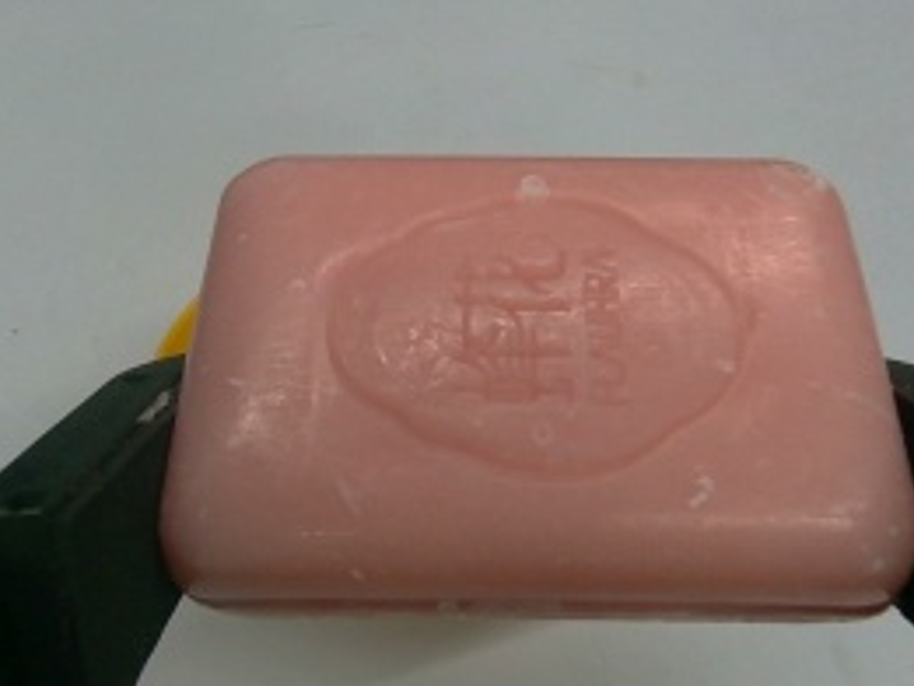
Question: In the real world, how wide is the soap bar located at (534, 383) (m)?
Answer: Probably around 0.049 m.

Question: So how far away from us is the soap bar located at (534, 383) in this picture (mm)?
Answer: Looks like 77 mm.

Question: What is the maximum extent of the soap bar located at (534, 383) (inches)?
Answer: Around 2.9 in, longest side.

